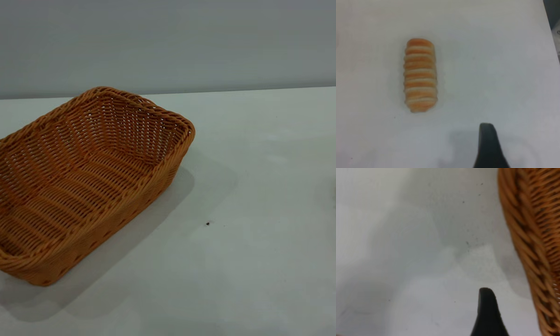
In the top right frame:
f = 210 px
Input: What's the span of the bread @ [420, 79] along its longest direction? Answer in millimetres. Roughly is fine. Leave out the unit.
Output: 144
Input: need width of the bread @ [420, 79]
Answer in millimetres. Roughly is fine. Leave out the unit.
Output: 63
